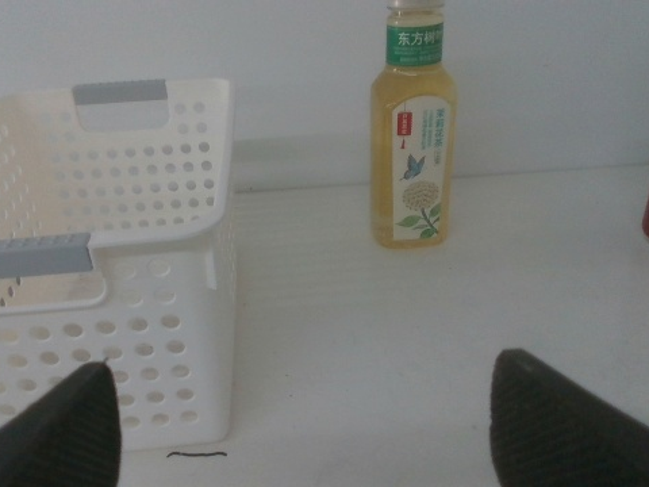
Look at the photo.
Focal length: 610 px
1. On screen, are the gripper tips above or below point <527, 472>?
Above.
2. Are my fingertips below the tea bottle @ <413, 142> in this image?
Yes.
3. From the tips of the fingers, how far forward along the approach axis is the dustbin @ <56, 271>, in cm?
13.3 centimeters.
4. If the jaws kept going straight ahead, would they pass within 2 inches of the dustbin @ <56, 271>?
No.
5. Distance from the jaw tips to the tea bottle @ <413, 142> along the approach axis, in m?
0.362 meters.
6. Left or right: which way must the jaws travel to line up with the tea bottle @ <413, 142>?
Right.
